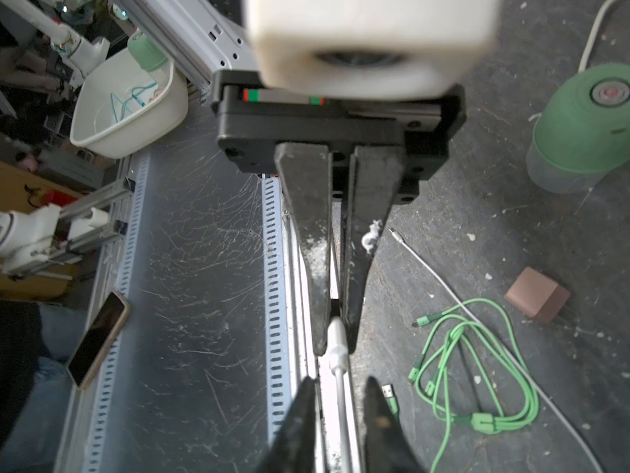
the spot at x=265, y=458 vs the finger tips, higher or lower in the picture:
Lower.
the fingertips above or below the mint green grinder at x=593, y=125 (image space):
Below.
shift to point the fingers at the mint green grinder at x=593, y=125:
22.3 centimetres right, 6.6 centimetres up.
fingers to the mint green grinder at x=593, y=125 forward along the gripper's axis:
19.2 centimetres.
